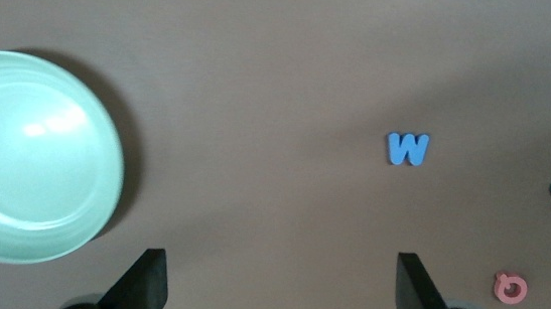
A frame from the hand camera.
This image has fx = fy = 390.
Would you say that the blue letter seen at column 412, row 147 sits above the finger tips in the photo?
Yes
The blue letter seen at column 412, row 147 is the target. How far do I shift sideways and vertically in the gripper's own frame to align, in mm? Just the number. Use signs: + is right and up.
[113, 20]
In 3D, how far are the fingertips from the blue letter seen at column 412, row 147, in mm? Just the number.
249
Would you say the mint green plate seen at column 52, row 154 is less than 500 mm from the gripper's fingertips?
Yes
